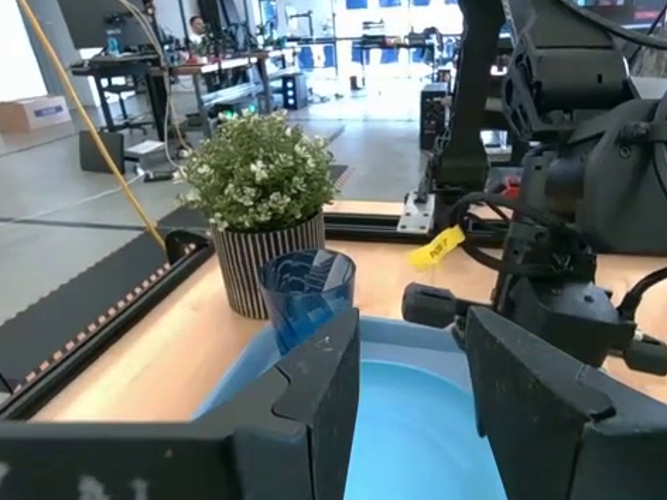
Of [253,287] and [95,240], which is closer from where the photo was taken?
[253,287]

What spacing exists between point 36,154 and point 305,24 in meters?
3.347

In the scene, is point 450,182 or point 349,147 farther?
point 349,147

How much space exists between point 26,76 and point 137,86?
183.6 cm

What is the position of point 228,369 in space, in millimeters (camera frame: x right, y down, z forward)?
(-110, 126, 493)

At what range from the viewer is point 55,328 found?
7.091 feet

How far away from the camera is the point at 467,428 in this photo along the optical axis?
1.245ft

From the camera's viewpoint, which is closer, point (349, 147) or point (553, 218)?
point (553, 218)

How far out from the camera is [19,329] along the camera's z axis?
85.74 inches

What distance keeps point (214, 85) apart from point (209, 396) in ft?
16.955

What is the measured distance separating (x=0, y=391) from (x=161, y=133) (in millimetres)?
3426

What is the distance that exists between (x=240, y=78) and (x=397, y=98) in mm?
1807

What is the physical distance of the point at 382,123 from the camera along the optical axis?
5146 mm

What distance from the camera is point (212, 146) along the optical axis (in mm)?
518

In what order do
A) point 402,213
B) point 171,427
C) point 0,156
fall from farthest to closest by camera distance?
point 0,156, point 402,213, point 171,427

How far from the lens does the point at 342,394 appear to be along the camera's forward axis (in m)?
0.078

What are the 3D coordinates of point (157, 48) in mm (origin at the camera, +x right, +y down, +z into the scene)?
(-1519, -1754, 4119)

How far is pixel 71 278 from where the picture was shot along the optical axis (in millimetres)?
2612

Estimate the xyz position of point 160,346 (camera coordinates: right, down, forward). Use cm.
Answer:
(-19.6, 11.1, 54.1)

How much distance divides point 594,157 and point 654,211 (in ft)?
0.132

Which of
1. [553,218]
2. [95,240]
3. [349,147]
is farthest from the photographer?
[349,147]

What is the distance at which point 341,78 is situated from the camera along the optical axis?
5.324 m

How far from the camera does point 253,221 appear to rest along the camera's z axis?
499mm
